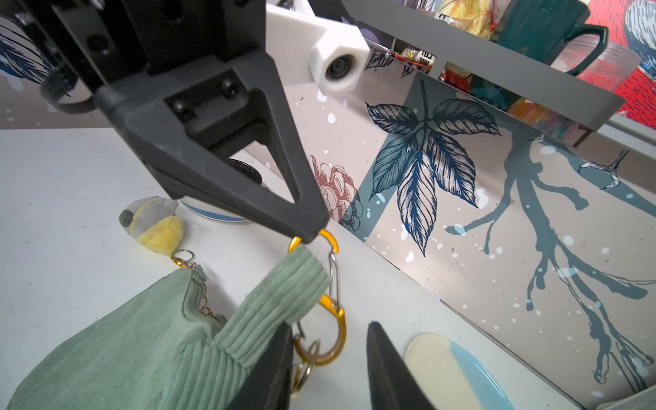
gripper tip distance to the strap at column 281, row 295:
2.5 centimetres.
